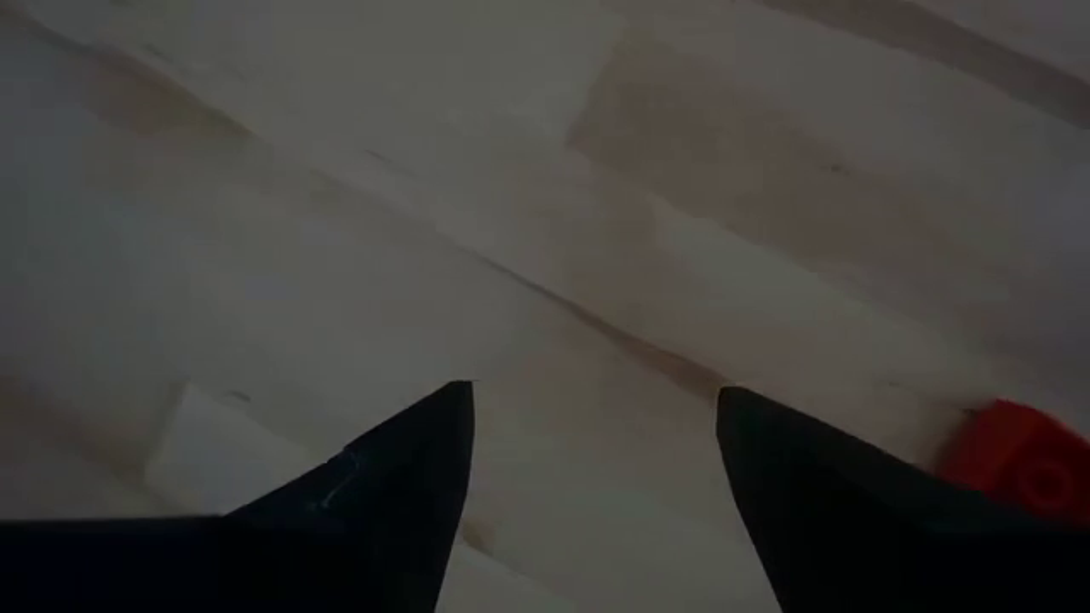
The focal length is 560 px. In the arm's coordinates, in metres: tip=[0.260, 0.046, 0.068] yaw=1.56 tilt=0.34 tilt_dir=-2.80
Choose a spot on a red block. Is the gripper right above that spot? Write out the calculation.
Red block: at (1021, 458)
Where the gripper would land: (610, 354)
Gap right in the image: about 0.120 m
Gap up in the image: about -0.028 m
Image right, in the arm's axes = (cos(yaw), sin(yaw)) = (cos(1.56), sin(1.56)) = (0.011, 1.000)
Image up, in the arm's axes = (-sin(yaw), cos(yaw)) = (-1.000, 0.011)
Move = gap right * image right + gap up * image up = 0.120 * (0.011, 1.000) + (-0.028) * (-1.000, 0.011) = (0.029, 0.120) m
Target = tip + move = (0.260, 0.046) + (0.029, 0.120) = (0.289, 0.166) m
Distance to move = sqrt(0.029^2 + 0.120^2) = 0.123 m
Lined up (within 0.02 m)? 0.123 >= 0.02, so no
